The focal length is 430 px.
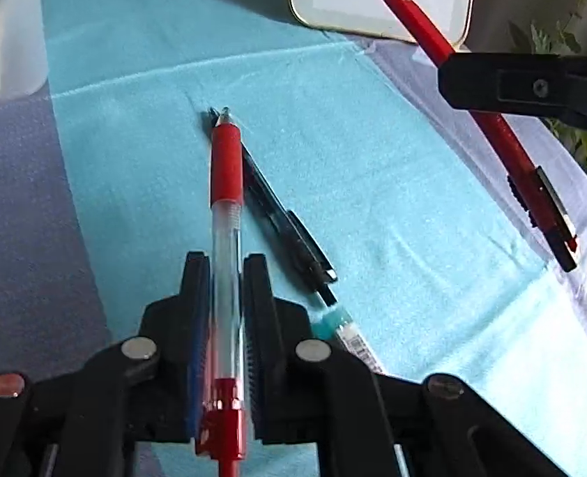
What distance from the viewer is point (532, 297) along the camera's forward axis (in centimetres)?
23.7

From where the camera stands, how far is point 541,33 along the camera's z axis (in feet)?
1.581

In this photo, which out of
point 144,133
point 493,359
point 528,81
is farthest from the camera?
point 144,133

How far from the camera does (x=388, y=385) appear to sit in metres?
0.084

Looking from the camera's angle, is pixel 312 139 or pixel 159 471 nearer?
pixel 159 471

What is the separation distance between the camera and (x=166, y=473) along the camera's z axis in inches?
5.71

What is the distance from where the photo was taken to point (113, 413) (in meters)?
0.063

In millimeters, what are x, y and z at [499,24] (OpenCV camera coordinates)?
(452, -419, 741)

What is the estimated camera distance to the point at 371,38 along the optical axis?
0.358 meters

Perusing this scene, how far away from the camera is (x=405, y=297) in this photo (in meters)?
0.218

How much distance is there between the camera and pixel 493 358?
0.685 feet

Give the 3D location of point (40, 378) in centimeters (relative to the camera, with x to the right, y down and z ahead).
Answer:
(-10.1, 6.3, 14.9)

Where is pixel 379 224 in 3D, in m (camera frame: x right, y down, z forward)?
(0.049, -0.007, 0.241)

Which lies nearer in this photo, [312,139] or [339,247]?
[339,247]

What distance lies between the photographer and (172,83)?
26.2 centimetres

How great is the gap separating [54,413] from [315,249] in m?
0.160

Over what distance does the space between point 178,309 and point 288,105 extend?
214 mm

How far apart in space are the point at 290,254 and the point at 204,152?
79 millimetres

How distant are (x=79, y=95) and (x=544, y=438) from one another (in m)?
0.346

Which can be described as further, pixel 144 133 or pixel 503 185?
pixel 503 185

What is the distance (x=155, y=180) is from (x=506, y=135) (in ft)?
0.563

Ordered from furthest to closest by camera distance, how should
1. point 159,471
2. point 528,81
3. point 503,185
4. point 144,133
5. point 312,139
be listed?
point 503,185 → point 312,139 → point 144,133 → point 159,471 → point 528,81

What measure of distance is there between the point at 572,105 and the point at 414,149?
0.657ft
